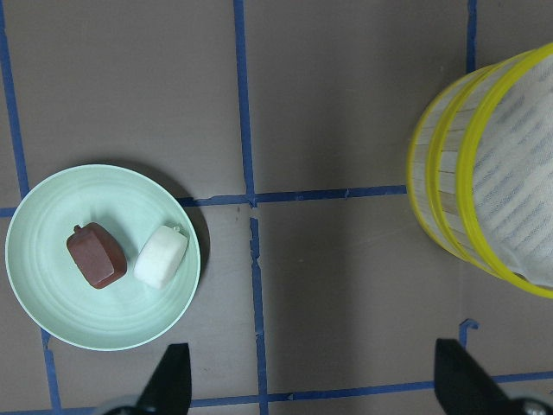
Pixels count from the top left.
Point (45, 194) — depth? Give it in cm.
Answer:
41.2
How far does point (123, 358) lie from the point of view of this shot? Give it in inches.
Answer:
18.2
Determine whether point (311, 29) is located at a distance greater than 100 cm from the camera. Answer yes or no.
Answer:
No.
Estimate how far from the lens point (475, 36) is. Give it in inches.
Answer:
16.9
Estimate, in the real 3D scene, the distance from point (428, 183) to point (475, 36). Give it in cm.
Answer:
17.9
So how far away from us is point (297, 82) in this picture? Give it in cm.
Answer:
42.7
